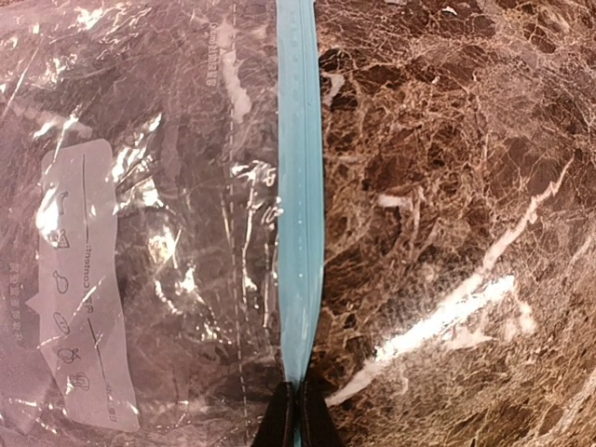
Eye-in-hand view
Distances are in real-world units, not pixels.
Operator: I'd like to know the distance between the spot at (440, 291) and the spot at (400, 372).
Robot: Around 1.2 inches, point to point.
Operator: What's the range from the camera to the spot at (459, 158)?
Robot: Around 3.7 inches.
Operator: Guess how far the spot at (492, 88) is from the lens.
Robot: Somewhere near 3.7 inches.
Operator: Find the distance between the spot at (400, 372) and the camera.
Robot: The camera is 3.7 inches from the spot at (400, 372).
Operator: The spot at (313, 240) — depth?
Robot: About 3.7 inches from the camera.
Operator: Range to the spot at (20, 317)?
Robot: Depth: 3.7 inches.
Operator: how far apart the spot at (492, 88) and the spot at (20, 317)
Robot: About 8.0 inches, straight-line.
